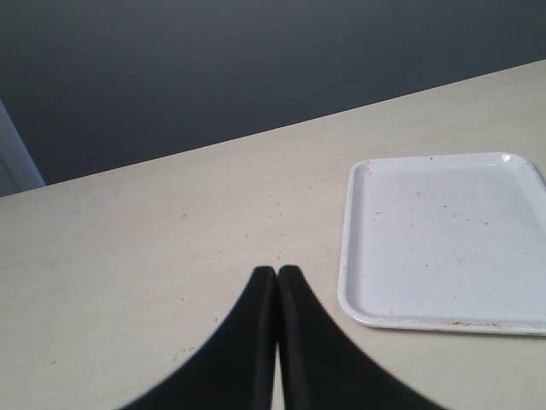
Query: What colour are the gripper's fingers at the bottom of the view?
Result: Black
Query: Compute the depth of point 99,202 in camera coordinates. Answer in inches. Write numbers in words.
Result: Twenty-three inches.
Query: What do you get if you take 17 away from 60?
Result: 43
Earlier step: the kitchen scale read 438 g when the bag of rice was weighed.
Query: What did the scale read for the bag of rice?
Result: 438 g
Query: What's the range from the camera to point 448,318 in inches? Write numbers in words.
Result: Thirteen inches.
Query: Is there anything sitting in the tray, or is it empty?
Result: It's empty.
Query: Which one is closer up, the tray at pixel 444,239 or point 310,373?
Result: Point 310,373.
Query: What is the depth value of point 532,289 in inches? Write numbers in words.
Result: Thirteen inches.
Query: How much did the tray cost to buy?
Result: I can't tell the tray's price from a photo.
